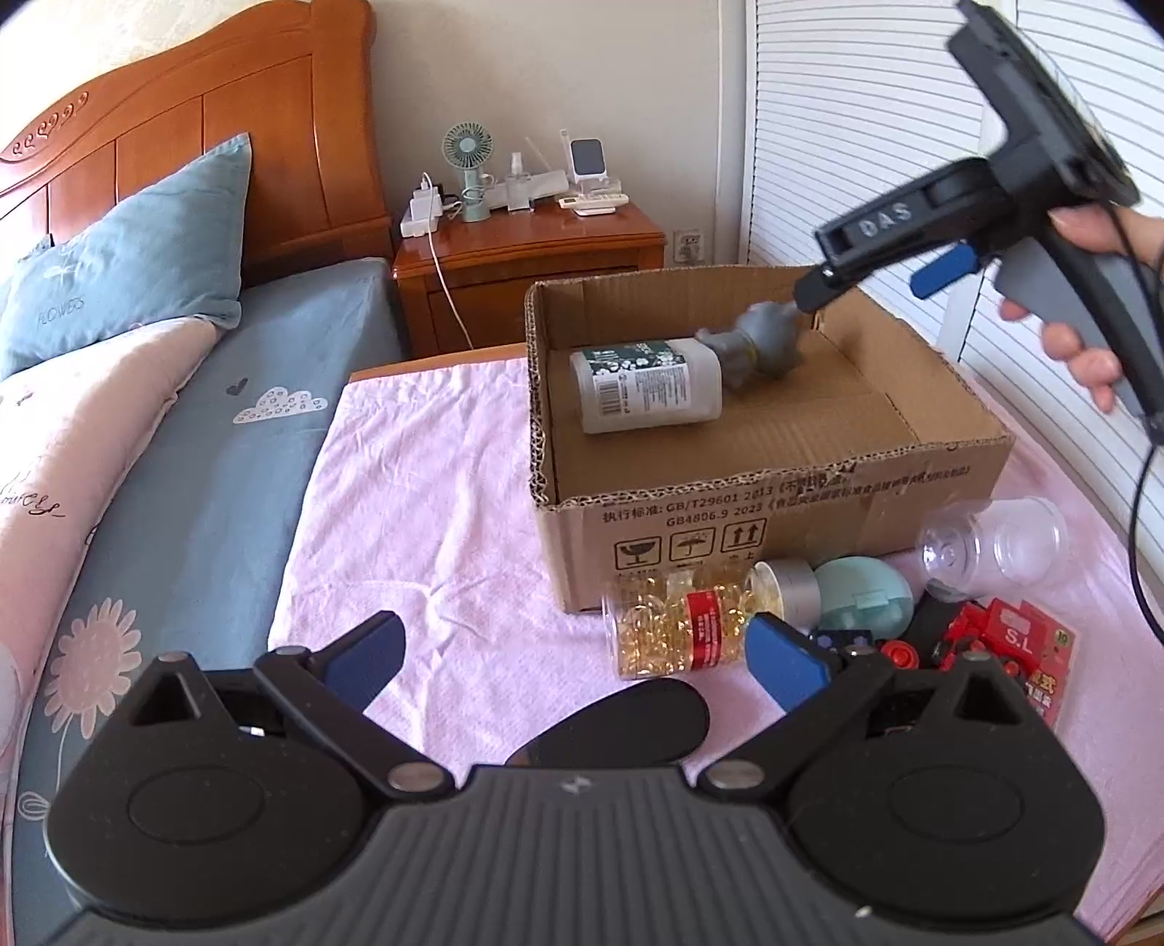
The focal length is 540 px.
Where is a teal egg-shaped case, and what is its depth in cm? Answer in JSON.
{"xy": [866, 594], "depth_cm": 22.6}
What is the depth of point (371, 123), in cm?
80.9
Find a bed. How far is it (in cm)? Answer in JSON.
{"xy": [182, 452], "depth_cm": 52.5}
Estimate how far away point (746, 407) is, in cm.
34.3
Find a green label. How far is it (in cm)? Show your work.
Pixel: (648, 390)
Endpoints: (592, 383), (689, 373)
Apparent size = sqrt((689 - 592)^2 + (383 - 373)^2) = 98 px
Physical size ≈ 5.5 cm
Depth = focal length * physical size / apparent size = 540 * 5.5 / 98 = 30.3 cm
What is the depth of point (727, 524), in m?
0.223
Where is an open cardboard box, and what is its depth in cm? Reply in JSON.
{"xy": [786, 510], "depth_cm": 22.2}
